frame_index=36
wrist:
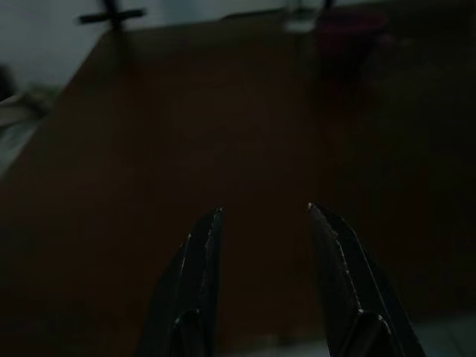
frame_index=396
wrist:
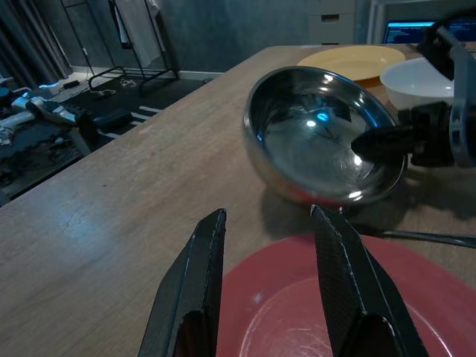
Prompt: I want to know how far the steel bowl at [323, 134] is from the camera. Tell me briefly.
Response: The camera is 31.5 centimeters from the steel bowl at [323, 134].

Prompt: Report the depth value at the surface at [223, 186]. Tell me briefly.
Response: Looks like 36.5 centimeters.

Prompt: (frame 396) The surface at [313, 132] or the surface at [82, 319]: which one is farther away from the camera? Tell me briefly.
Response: The surface at [313, 132] is the more distant one.

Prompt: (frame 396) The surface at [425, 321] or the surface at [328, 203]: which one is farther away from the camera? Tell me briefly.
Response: Probably the surface at [328, 203].

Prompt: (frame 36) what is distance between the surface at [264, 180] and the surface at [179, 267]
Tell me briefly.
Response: approx 19.9 centimeters

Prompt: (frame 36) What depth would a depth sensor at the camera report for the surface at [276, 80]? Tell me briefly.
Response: Somewhere near 42.4 centimeters.

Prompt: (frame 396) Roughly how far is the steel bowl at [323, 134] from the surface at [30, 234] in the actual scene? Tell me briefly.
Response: ~35.2 centimeters

